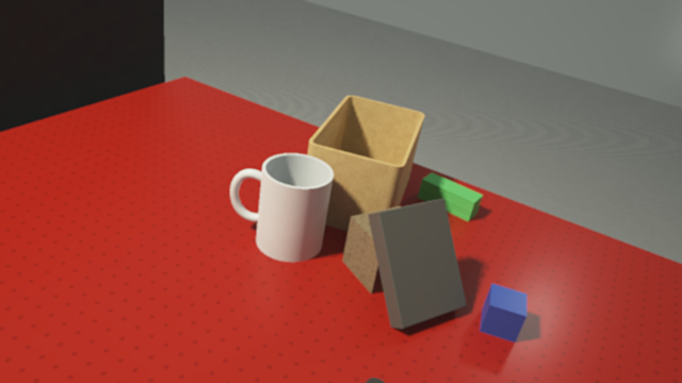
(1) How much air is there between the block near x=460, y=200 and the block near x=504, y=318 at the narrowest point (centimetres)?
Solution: 17.9
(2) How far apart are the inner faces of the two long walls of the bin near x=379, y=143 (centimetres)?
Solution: 11.1
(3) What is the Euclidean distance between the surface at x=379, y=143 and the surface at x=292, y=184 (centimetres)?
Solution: 22.1
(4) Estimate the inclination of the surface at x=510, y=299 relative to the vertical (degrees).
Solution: 90
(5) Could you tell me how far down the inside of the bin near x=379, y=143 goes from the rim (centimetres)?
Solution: 10.2
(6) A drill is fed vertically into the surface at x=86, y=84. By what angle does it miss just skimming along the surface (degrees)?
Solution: 0
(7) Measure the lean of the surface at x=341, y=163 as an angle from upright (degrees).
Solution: 0
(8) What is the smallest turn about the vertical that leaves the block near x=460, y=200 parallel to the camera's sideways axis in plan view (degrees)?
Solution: 36
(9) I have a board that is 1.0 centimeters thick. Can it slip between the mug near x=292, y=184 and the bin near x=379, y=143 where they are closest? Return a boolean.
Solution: true
